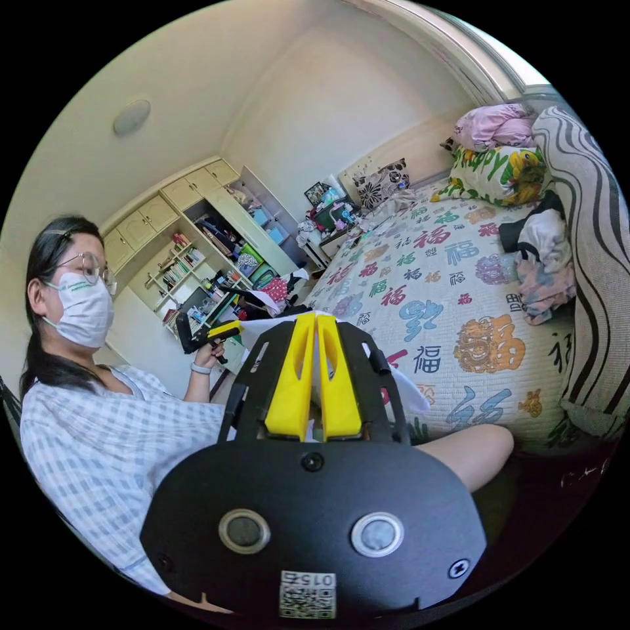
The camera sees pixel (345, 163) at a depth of 1.9 meters.
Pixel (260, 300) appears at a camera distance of 1.7 meters.
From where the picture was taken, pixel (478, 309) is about 0.4 meters away.
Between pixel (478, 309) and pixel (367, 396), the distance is 0.6 meters.
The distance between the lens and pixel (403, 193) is 1.4 meters.
